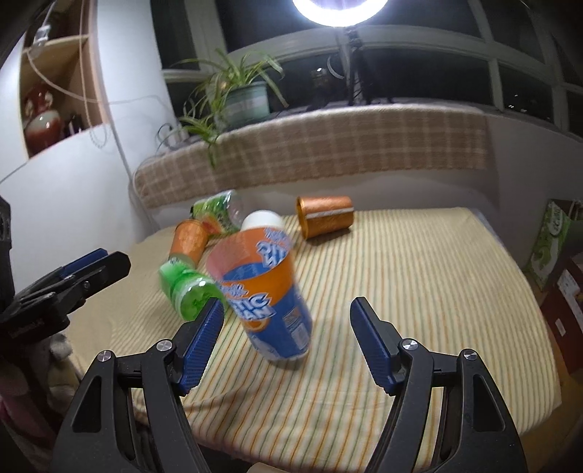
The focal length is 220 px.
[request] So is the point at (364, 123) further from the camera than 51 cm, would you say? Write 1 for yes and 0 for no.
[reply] 0
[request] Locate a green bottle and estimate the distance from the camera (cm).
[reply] (186, 291), 22.6 cm
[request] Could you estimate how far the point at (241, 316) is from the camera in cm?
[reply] 16.1
